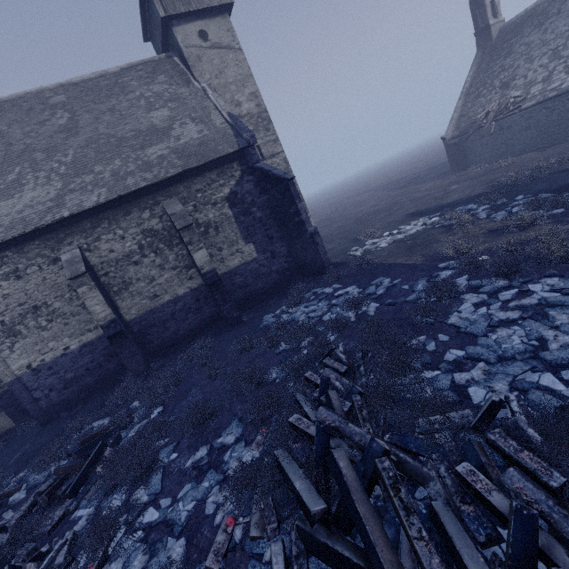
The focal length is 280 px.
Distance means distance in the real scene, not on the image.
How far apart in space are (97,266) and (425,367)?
1231 cm

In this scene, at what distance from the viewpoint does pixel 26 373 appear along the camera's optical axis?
36.7ft

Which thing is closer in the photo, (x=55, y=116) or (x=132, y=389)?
(x=132, y=389)

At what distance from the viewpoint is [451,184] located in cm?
2112

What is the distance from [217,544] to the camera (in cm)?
401

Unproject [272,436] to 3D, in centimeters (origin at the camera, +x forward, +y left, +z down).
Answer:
(545, 23, 290)

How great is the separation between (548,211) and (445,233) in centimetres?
322

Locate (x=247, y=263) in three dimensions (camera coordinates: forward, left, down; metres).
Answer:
(13.84, 1.80, -1.02)

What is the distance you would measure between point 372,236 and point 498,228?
6.57 metres

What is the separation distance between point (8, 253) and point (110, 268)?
10.9 ft

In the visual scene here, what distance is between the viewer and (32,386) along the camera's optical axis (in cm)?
1129

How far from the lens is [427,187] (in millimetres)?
24594

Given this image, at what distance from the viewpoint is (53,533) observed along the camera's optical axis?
5.79 metres

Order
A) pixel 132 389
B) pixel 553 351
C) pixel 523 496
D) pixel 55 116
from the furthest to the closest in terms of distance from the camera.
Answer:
pixel 55 116 → pixel 132 389 → pixel 553 351 → pixel 523 496

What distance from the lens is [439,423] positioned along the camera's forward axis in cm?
418

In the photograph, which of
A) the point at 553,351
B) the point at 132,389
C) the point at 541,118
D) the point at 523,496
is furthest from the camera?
the point at 541,118

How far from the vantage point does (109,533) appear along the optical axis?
4945 mm

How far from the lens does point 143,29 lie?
611 inches

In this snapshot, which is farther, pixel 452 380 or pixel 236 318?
pixel 236 318

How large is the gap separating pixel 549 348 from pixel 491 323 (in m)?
1.19

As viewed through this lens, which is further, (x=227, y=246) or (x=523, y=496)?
(x=227, y=246)

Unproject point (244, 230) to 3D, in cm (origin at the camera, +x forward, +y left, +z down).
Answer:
(1362, 194, -257)

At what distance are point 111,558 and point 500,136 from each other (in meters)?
29.2
